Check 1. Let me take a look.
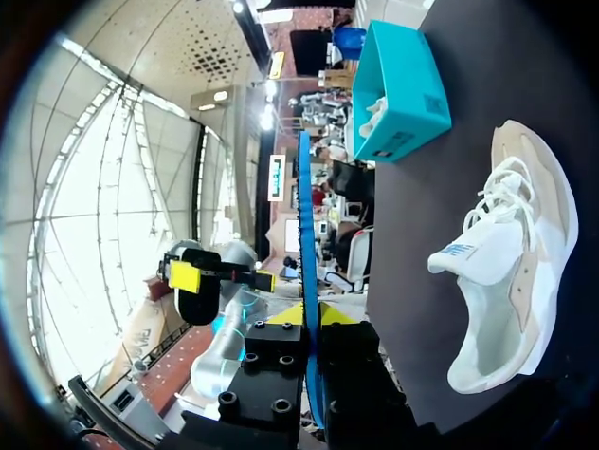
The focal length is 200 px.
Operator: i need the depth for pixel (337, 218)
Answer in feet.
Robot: 9.3 feet
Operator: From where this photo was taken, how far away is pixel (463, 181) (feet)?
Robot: 0.8 feet
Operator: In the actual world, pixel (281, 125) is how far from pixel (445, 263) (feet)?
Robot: 24.2 feet
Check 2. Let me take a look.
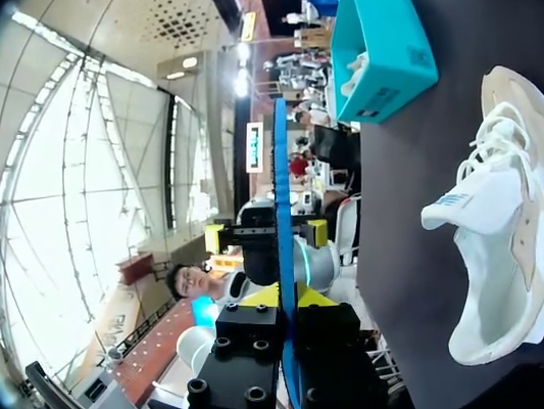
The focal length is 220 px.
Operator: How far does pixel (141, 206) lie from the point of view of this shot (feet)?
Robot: 16.6 feet
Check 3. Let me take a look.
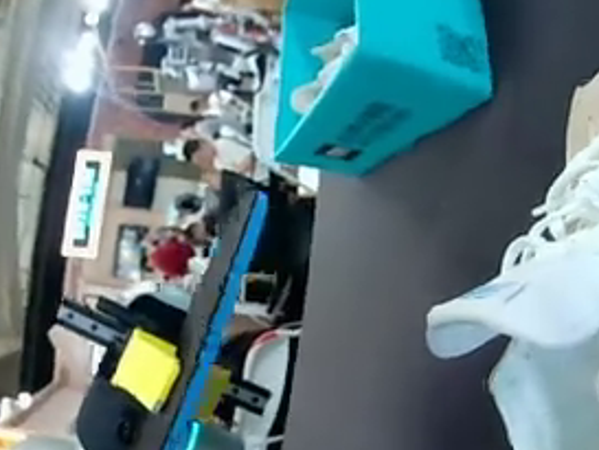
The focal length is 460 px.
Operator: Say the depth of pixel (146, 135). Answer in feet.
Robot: 21.9 feet
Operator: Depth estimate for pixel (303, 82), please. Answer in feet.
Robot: 2.5 feet
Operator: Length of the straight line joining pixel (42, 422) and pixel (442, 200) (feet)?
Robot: 21.3 feet
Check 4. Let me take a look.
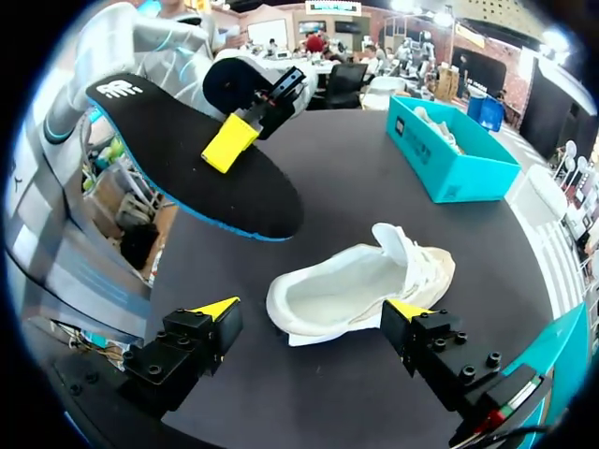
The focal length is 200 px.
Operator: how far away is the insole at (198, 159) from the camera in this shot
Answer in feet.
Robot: 0.3 feet
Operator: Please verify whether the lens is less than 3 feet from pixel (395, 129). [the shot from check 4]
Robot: yes
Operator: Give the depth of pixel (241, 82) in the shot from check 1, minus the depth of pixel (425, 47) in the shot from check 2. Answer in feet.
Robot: 16.1 feet
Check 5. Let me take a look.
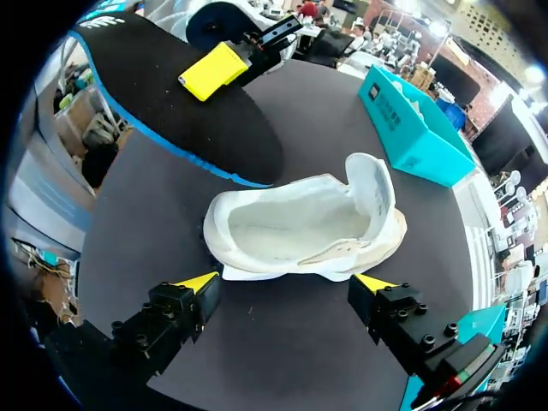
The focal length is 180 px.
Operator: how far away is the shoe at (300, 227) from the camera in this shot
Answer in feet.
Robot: 0.7 feet
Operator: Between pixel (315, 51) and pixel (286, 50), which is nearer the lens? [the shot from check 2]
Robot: pixel (315, 51)
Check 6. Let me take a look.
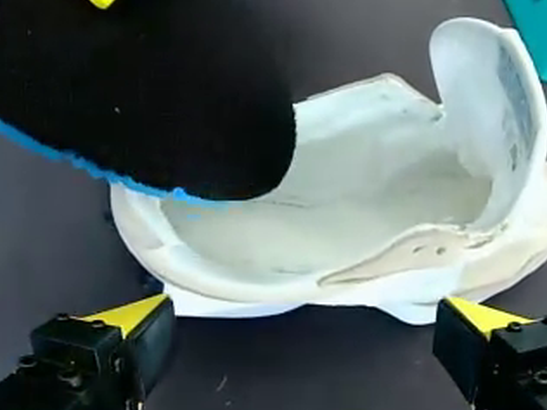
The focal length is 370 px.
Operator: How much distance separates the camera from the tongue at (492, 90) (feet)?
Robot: 0.3 feet
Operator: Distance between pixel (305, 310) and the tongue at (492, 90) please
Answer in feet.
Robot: 0.5 feet
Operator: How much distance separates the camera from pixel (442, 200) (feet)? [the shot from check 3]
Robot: 1.6 feet
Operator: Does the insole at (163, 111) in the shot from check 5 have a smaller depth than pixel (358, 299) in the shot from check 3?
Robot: yes
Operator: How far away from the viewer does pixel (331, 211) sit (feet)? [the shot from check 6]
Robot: 0.5 feet
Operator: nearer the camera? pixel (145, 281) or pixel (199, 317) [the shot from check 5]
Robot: pixel (199, 317)
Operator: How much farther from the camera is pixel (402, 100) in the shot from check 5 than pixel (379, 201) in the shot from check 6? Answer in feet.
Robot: 0.5 feet
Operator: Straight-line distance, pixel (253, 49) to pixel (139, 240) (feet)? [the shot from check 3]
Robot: 11.5 feet
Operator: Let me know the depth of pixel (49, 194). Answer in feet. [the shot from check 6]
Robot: 0.8 feet
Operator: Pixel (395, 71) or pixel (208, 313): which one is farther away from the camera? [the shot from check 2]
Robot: pixel (208, 313)
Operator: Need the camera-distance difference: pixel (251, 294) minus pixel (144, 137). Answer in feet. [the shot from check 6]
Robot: 0.2 feet
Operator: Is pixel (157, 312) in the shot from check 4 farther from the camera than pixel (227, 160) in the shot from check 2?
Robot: no
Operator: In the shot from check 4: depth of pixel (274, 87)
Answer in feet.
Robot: 0.5 feet
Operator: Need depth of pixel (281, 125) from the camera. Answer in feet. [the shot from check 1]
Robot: 21.4 feet
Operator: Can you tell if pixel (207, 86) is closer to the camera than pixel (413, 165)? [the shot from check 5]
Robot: yes
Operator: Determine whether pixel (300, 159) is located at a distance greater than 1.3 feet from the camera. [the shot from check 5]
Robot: no
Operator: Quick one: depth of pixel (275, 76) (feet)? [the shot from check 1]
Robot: 15.9 feet
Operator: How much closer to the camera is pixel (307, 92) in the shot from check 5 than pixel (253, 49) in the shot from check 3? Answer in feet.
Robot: 13.4 feet
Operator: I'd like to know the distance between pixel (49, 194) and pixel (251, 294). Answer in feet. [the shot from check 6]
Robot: 0.6 feet
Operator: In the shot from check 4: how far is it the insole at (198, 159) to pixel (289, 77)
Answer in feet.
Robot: 0.4 feet
